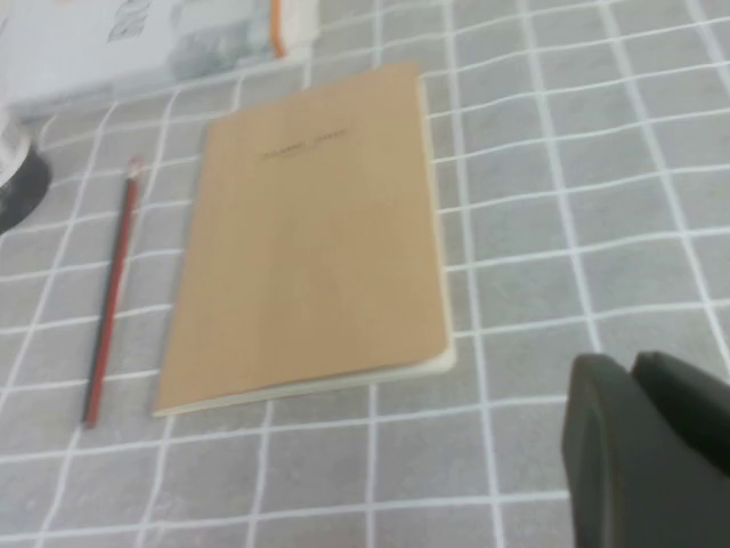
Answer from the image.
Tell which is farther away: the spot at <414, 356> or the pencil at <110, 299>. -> the pencil at <110, 299>
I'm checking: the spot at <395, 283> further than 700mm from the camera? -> no
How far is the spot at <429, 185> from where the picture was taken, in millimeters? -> 358mm
